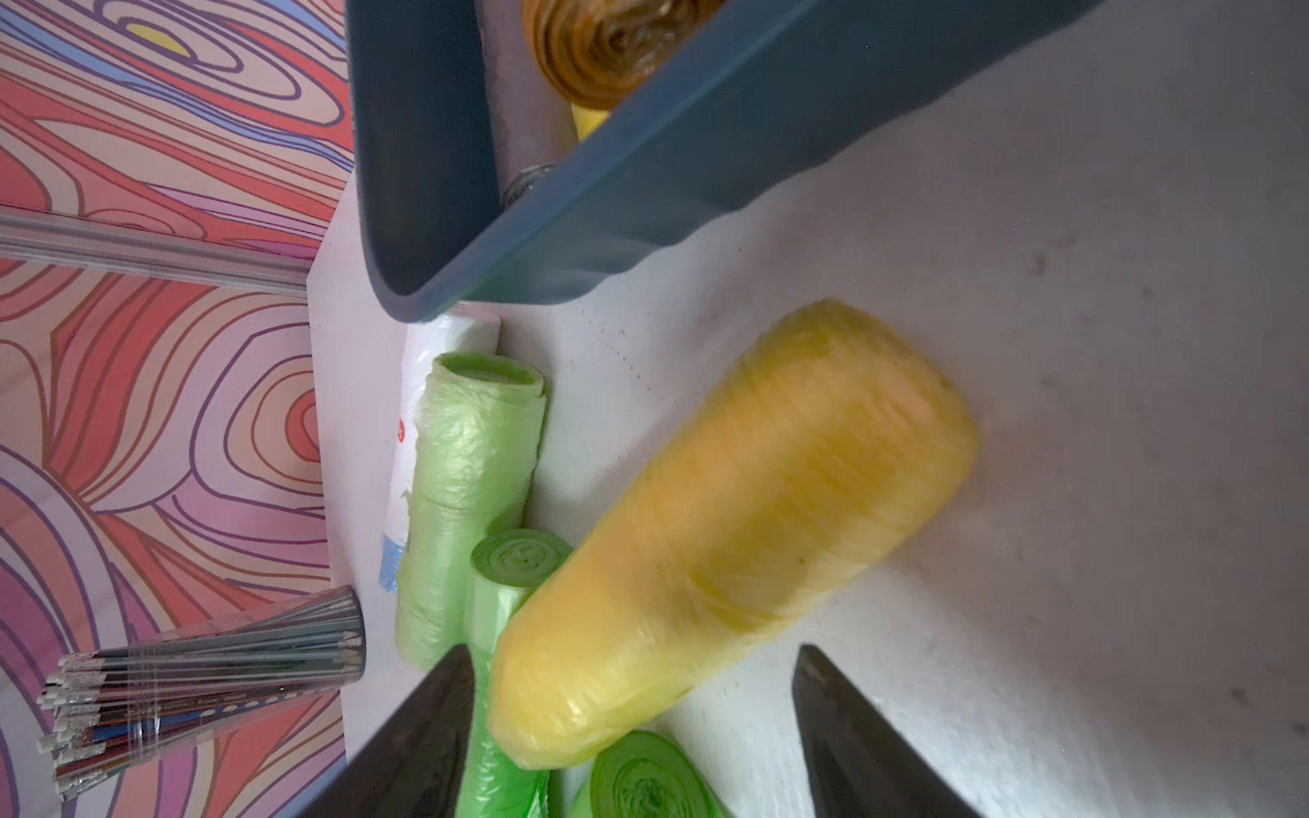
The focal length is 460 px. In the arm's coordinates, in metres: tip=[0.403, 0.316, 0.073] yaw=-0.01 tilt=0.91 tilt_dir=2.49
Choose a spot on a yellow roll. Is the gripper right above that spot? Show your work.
Yellow roll: at (820, 455)
Spot straight below the gripper: (693, 639)
Error right in the picture: about 0.032 m
Error up in the picture: about 0.042 m
Picture right, in the arm's axes = (cos(yaw), sin(yaw)) = (cos(-0.01), sin(-0.01)) = (1.000, -0.010)
Picture up, in the arm's axes = (-sin(yaw), cos(yaw)) = (0.010, 1.000)
Move = error right * picture right + error up * picture up = 0.032 * (1.000, -0.010) + 0.042 * (0.010, 1.000) = (0.032, 0.042) m
Goal = tip + move = (0.403, 0.316) + (0.032, 0.042) = (0.435, 0.358) m
Length of the move = sqrt(0.032^2 + 0.042^2) = 0.053 m
Lined up (within 0.02 m)? 0.053 >= 0.02, so no
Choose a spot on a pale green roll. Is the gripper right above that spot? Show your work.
Pale green roll: at (484, 399)
Spot straight below the gripper: (693, 639)
Error right in the picture: about -0.108 m
Error up in the picture: about 0.057 m
Picture right, in the arm's axes = (cos(yaw), sin(yaw)) = (cos(-0.01), sin(-0.01)) = (1.000, -0.010)
Picture up, in the arm's axes = (-sin(yaw), cos(yaw)) = (0.010, 1.000)
Move = error right * picture right + error up * picture up = -0.108 * (1.000, -0.010) + 0.057 * (0.010, 1.000) = (-0.107, 0.058) m
Goal = tip + move = (0.403, 0.316) + (-0.107, 0.058) = (0.296, 0.374) m
Length of the move = sqrt((-0.107)^2 + 0.058^2) = 0.122 m
Lined up (within 0.02 m)? 0.122 >= 0.02, so no
